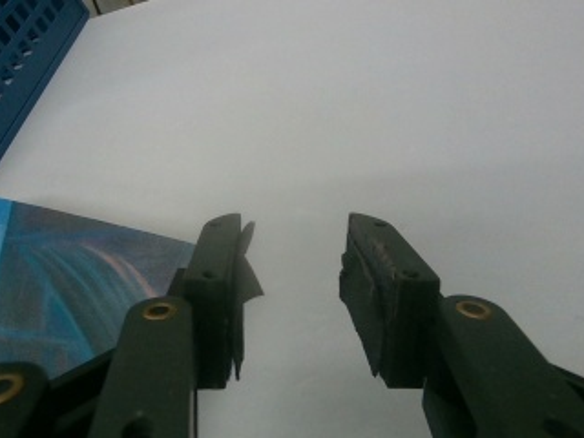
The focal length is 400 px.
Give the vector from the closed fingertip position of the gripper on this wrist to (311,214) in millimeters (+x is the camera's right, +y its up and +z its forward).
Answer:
(9, 9, 74)

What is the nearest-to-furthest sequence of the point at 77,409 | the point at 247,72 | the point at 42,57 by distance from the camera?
the point at 77,409 → the point at 247,72 → the point at 42,57

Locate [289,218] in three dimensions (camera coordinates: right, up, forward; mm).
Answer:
(-2, 0, 189)

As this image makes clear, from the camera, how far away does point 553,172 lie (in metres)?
0.170

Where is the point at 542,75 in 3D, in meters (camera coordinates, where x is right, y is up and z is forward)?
(0.120, 0.069, 0.200)

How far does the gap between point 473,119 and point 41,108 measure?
0.322m

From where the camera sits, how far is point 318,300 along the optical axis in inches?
6.39

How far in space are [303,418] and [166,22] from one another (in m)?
0.337

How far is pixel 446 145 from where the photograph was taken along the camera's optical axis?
191 millimetres

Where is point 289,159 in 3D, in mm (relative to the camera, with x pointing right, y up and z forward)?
(-2, 31, 210)

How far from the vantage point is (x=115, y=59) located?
32.7 centimetres

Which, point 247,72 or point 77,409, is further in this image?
point 247,72

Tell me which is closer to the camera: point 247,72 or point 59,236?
point 59,236

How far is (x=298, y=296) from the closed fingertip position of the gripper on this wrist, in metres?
0.059

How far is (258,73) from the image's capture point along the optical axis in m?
0.261

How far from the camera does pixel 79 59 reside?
348 millimetres

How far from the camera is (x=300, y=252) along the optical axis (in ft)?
0.581

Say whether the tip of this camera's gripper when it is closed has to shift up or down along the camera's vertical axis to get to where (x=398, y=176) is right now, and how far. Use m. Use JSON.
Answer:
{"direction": "up", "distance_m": 0.026}

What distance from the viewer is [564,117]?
18.4cm

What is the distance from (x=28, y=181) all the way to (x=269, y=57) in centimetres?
18.7

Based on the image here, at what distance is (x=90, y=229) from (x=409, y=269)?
0.145 metres

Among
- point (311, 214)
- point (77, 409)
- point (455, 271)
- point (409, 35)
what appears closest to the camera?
point (77, 409)

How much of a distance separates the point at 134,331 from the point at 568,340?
0.449 feet

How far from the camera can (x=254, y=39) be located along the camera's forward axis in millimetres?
287

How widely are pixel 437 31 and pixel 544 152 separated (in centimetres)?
10.5

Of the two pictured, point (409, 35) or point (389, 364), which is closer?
point (389, 364)

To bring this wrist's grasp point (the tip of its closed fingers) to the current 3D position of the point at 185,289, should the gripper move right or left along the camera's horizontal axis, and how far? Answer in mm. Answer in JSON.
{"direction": "left", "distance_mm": 19}
